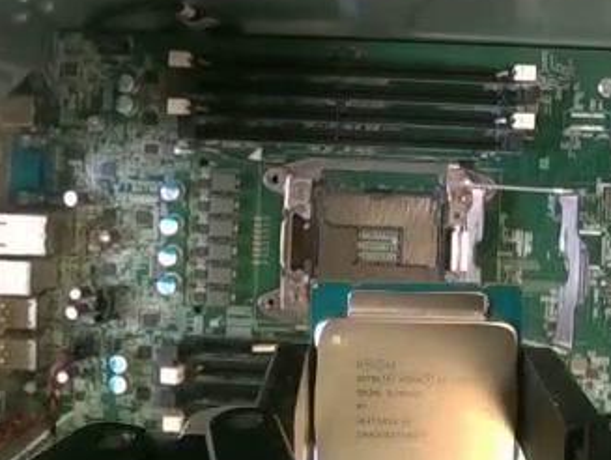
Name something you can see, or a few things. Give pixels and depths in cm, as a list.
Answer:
- cpu [415,408]: 14.3 cm

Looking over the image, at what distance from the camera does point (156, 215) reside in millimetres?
338

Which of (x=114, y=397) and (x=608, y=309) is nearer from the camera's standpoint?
(x=608, y=309)

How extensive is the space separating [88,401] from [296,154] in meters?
0.146

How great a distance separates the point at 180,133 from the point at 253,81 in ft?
0.133

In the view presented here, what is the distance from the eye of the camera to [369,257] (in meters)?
0.330

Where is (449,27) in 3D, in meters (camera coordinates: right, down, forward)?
(0.059, -0.083, 0.292)

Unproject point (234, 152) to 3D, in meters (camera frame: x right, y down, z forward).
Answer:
(-0.032, -0.035, 0.332)

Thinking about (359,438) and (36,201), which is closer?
(359,438)

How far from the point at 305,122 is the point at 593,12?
0.433ft

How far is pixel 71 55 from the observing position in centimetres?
33.6

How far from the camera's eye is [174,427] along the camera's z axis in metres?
0.323

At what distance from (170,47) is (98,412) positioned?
0.168m

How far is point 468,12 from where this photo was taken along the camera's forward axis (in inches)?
10.27

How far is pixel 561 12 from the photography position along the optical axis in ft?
0.821

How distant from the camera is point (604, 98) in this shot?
316 mm

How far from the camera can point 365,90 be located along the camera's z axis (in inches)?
12.66

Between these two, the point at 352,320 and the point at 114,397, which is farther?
the point at 114,397
